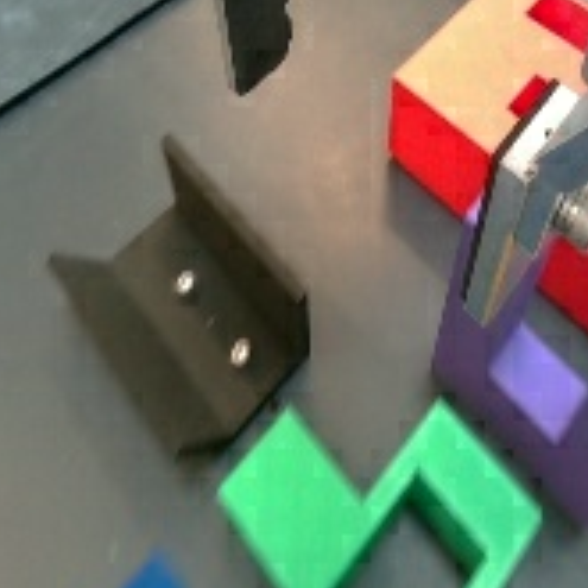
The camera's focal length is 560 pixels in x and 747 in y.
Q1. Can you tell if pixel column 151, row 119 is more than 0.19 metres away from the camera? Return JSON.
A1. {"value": true}

